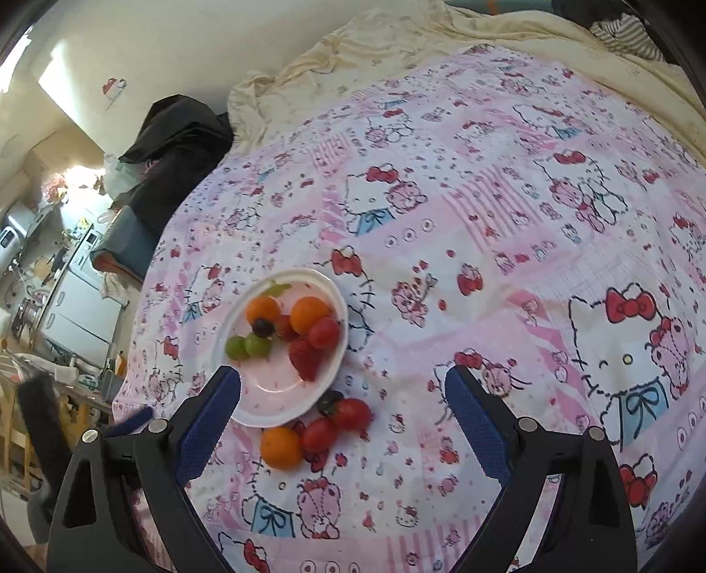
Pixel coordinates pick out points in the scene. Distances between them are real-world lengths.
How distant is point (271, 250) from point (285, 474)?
12.09 inches

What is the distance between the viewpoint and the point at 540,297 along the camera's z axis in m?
0.194

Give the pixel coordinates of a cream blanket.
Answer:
(398,35)

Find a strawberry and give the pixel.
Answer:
[305, 359]

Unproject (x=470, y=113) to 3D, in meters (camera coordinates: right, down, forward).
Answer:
(0.203, -0.297, 0.371)

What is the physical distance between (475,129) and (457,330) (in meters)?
0.316

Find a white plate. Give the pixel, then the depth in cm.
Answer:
(264,411), 26.3 cm

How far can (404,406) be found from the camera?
208 mm

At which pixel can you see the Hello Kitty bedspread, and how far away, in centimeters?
[508, 273], 21.9 centimeters

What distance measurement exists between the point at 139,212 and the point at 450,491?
2.765ft

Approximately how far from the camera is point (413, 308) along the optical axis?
26.1 cm

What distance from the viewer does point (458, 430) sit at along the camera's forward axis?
6.76 inches

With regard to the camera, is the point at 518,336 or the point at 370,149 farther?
the point at 370,149

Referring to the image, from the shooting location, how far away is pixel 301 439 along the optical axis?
225 millimetres

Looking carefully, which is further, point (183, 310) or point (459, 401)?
point (183, 310)

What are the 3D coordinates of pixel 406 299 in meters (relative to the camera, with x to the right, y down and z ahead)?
(0.053, 0.013, 0.269)

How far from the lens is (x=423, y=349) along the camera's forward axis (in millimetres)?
230

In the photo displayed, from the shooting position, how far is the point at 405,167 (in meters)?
0.361

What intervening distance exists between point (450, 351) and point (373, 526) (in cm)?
15.9

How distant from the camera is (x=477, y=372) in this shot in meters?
0.192
